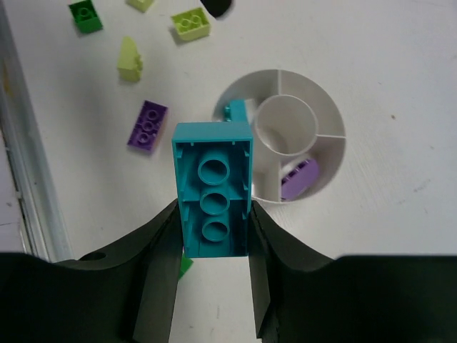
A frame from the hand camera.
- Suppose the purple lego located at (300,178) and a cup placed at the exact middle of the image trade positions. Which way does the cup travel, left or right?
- right
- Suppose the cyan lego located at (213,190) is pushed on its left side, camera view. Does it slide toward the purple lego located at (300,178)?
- yes
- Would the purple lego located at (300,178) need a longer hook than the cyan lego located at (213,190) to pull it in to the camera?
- yes
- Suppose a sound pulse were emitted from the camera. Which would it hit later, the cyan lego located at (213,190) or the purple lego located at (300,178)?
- the purple lego
